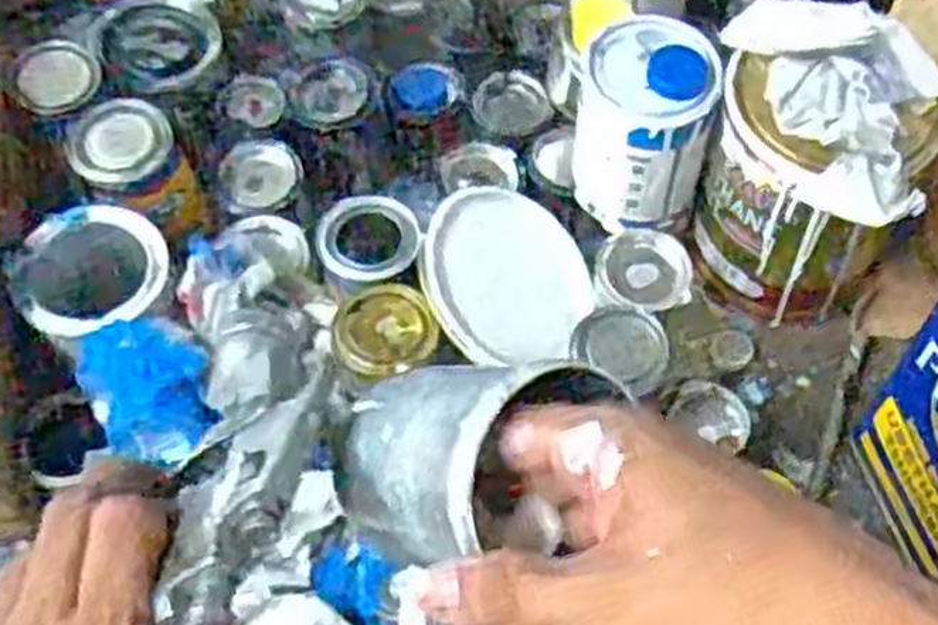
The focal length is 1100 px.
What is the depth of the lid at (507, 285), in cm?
83.3
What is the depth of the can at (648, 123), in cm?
86.1
